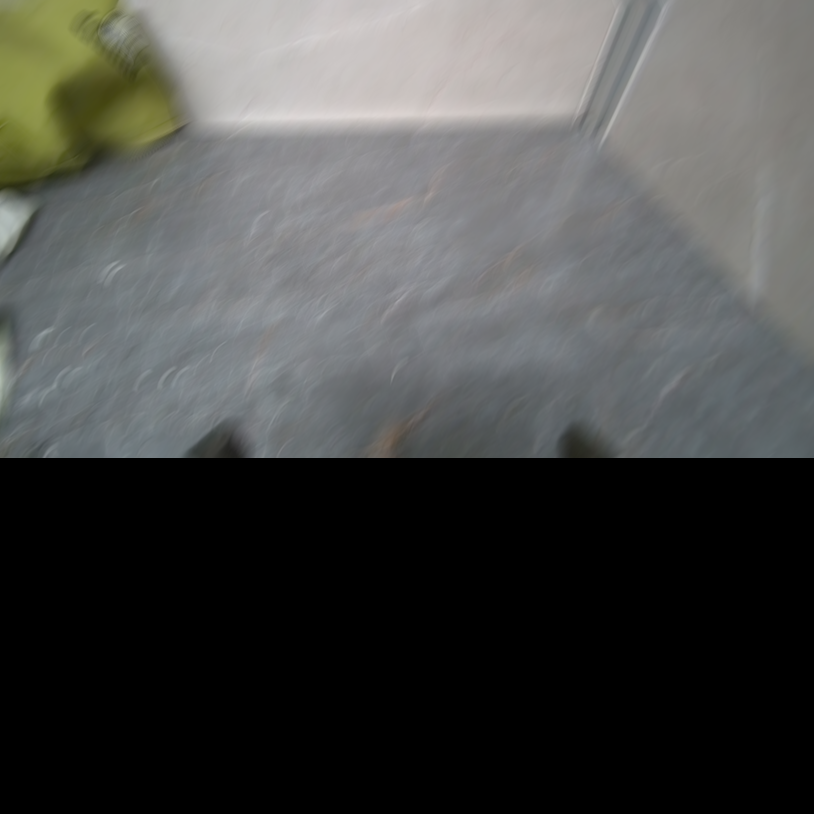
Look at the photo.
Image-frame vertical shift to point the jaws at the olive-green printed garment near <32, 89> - up
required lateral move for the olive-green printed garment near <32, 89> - left
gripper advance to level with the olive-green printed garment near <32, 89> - 23.8 cm
